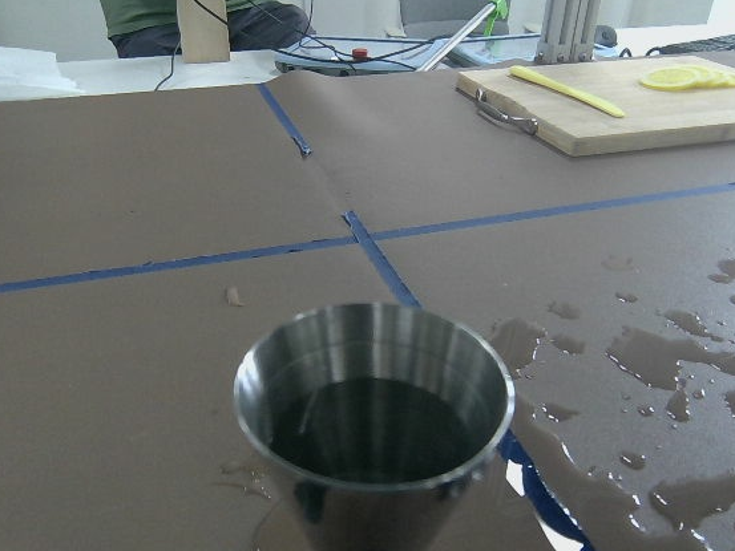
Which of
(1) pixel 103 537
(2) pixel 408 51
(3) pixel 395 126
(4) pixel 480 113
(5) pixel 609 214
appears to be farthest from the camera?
(2) pixel 408 51

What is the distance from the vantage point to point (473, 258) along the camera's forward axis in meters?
0.379

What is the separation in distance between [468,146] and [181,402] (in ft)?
1.213

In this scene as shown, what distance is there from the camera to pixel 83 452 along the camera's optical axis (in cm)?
24.0

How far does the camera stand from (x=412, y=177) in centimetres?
48.7

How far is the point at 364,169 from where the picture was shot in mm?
500

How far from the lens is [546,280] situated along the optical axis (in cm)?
35.8

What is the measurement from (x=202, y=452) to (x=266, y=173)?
293 millimetres

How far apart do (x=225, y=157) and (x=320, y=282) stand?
0.713 ft

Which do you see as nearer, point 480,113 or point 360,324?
point 360,324

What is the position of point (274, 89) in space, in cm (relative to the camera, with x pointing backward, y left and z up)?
(-69.6, 10.5, 20.9)

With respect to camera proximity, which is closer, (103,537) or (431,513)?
(431,513)

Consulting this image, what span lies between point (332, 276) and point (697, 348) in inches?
7.52

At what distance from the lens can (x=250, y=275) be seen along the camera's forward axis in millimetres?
357

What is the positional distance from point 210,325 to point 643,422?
20.6 centimetres

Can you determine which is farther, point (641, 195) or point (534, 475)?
point (641, 195)

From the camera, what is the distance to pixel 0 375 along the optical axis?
0.278 meters

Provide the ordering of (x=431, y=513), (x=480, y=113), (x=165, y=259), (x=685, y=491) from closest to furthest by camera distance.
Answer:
1. (x=431, y=513)
2. (x=685, y=491)
3. (x=165, y=259)
4. (x=480, y=113)

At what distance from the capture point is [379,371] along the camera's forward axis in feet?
0.433

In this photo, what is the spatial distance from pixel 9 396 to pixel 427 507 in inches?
8.99

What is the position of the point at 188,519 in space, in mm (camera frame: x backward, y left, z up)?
(-215, 64, -87)

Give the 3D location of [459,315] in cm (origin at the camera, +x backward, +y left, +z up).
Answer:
(-32.6, -4.8, -2.1)

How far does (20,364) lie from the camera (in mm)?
285
